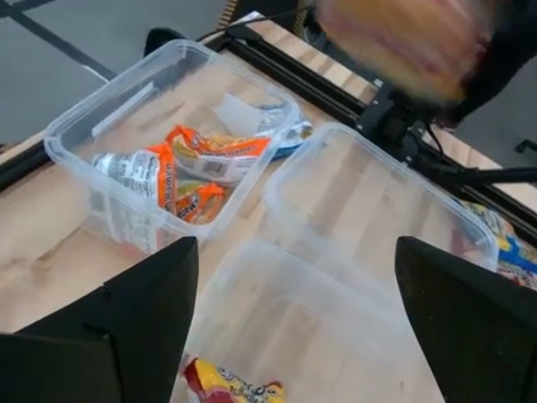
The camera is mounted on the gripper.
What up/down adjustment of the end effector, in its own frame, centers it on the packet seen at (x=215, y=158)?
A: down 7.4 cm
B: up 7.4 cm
A
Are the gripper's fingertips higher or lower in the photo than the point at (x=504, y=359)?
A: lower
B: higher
B
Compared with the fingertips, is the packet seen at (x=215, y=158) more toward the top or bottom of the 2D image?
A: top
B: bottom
A
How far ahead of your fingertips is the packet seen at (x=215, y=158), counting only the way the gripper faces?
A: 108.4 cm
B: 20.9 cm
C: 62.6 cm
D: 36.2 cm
D
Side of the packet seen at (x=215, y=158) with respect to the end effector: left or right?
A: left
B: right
A
